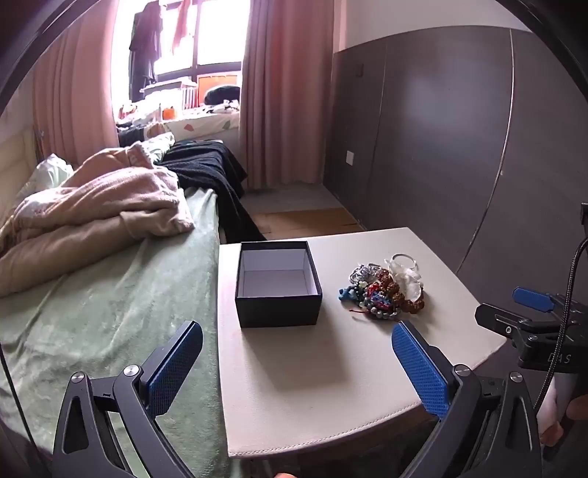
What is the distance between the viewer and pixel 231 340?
0.863ft

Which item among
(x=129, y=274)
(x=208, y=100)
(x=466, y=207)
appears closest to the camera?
(x=129, y=274)

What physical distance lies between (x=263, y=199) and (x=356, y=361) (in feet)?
4.904

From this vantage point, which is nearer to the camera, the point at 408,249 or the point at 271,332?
the point at 271,332

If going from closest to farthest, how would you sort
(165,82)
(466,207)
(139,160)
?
(139,160)
(466,207)
(165,82)

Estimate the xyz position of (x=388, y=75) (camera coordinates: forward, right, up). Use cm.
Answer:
(80.2, 46.7, 91.1)

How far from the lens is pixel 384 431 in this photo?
187mm

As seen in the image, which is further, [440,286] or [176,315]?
[440,286]

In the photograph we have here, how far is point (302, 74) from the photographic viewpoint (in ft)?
3.978

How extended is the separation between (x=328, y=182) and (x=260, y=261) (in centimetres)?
154.9

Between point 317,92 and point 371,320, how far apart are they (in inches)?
62.79

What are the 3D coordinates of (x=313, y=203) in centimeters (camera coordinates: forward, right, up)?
(159.2, 12.7, 37.4)

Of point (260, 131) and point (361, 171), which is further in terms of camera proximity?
point (260, 131)

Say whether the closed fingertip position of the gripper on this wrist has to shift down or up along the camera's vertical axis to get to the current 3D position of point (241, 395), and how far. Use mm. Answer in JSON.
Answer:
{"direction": "down", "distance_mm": 116}

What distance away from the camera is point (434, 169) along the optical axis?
0.727 m

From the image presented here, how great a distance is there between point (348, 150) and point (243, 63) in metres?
0.935

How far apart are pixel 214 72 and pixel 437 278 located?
267.1cm

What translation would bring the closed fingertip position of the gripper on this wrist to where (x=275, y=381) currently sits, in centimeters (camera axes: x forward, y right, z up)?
(9.4, -2.2, -10.6)

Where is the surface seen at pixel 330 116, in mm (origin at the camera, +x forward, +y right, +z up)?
(1457, 263, 1046)

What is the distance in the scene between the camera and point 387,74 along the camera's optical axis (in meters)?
0.801

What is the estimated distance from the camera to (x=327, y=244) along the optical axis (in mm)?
441

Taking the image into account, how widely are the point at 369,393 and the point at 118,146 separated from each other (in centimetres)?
198.1

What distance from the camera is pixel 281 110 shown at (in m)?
1.360

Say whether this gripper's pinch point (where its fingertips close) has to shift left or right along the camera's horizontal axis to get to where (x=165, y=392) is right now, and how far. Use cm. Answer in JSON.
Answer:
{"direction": "left", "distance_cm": 4.9}

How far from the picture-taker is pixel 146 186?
442mm

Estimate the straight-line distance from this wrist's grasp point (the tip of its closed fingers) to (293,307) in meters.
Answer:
0.136

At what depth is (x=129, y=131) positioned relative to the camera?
3.907 feet
